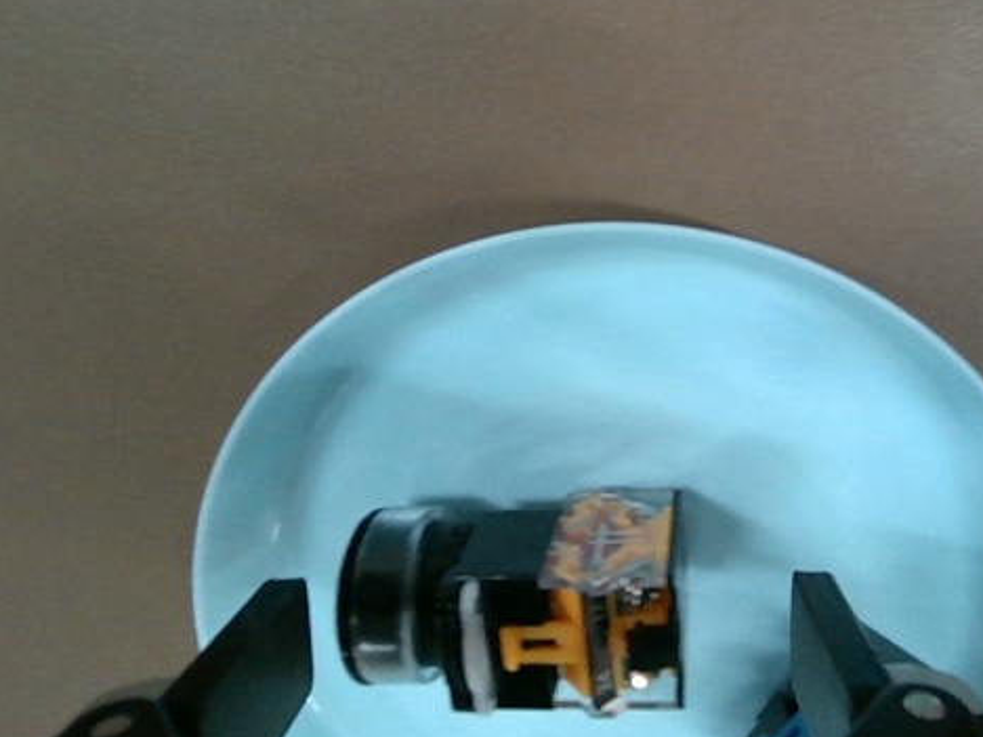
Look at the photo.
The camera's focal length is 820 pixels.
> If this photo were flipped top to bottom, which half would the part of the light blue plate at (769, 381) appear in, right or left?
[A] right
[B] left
[A]
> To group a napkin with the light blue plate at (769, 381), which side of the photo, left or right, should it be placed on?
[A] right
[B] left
[A]
